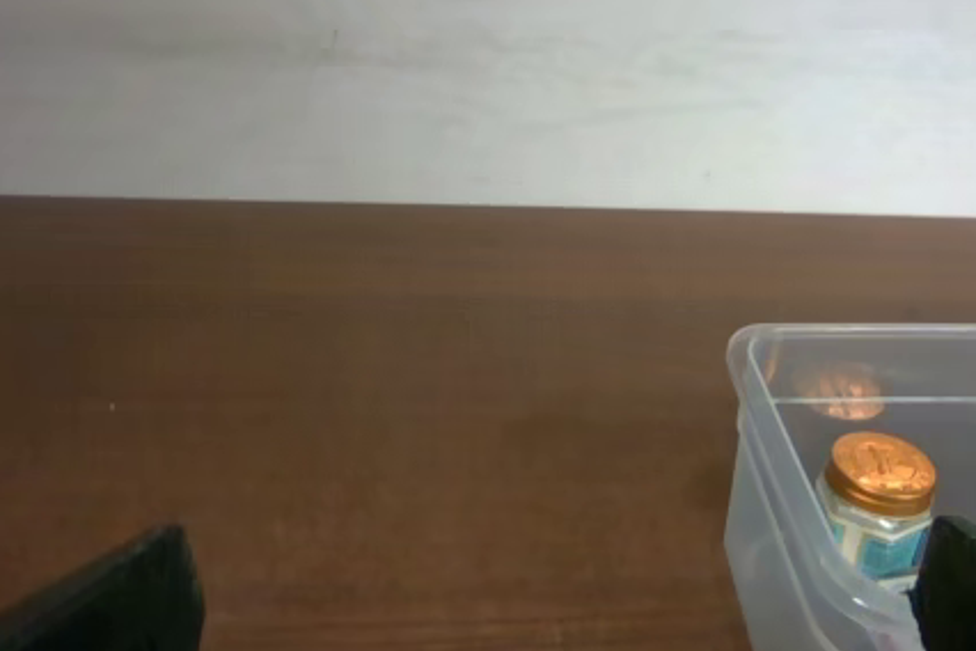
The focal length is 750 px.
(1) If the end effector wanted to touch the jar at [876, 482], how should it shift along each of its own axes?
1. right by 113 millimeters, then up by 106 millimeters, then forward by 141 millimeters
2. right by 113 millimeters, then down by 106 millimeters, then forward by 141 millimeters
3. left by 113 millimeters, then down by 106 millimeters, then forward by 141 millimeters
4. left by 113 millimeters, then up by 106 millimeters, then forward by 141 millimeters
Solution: 2
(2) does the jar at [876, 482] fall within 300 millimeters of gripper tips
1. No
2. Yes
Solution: 2
